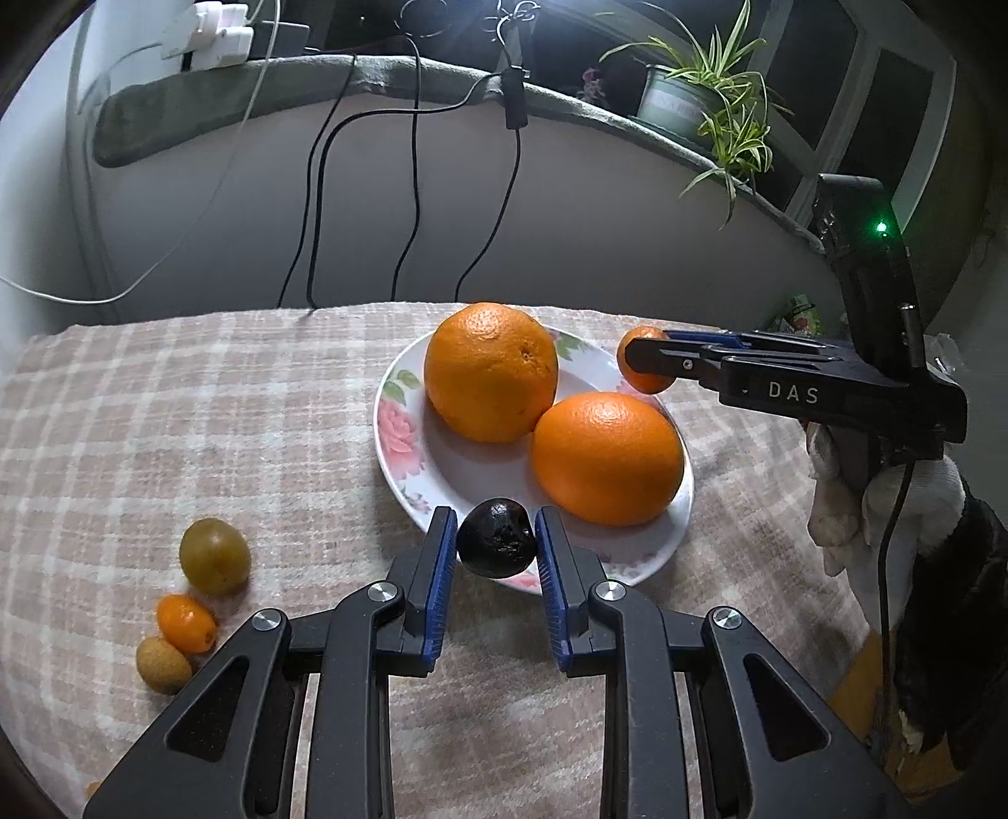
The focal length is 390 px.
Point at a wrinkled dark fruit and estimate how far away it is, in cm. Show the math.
Position in the image: (497, 547)
Edges: (482, 502), (507, 578)
Apparent size = sqrt((507 - 482)^2 + (578 - 502)^2) = 80 px
Physical size ≈ 2.4 cm
Depth = focal length * physical size / apparent size = 390 * 2.4 / 80 = 11.7 cm
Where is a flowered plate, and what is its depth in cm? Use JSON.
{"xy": [394, 434], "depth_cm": 17.5}
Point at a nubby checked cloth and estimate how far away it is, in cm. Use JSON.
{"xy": [220, 403], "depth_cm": 18.6}
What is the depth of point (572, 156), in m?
0.349
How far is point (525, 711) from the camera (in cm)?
12.9
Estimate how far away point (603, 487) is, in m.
0.160
